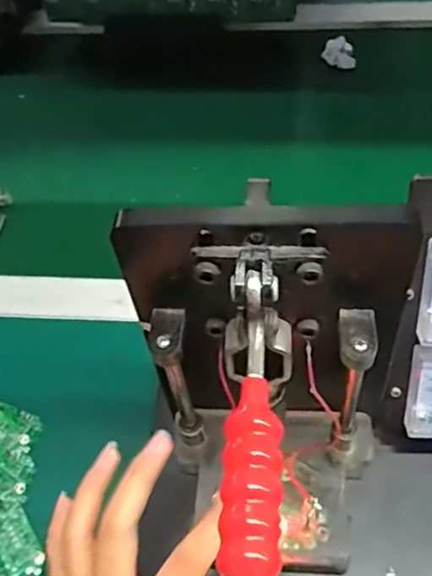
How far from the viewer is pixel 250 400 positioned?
212 millimetres

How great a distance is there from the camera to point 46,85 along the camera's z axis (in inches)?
29.03

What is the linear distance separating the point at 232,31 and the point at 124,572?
0.62 meters

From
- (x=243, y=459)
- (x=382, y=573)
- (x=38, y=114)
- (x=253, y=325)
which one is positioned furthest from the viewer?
(x=38, y=114)

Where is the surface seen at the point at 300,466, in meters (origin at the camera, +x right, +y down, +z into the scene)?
(0.047, 0.098, 0.343)

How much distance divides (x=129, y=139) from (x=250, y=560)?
0.64 meters

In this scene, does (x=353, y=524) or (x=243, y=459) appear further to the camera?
(x=353, y=524)

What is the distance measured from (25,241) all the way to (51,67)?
21.5 centimetres

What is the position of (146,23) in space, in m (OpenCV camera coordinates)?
(-0.081, -0.310, 0.702)

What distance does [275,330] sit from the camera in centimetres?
23.2

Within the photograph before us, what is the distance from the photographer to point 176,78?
0.74 m

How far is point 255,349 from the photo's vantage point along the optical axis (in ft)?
0.72

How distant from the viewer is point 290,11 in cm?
69.5

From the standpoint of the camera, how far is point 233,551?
0.611 ft

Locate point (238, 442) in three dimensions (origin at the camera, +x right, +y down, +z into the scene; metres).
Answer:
(0.008, 0.050, 0.203)

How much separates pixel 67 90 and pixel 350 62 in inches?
13.36

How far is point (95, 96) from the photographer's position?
0.73 meters

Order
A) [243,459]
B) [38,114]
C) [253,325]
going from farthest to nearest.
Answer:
[38,114], [253,325], [243,459]

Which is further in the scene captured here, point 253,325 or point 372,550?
point 372,550

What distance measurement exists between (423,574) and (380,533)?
0.03 metres

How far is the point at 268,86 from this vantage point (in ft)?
2.58

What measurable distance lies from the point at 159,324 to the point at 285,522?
0.454ft
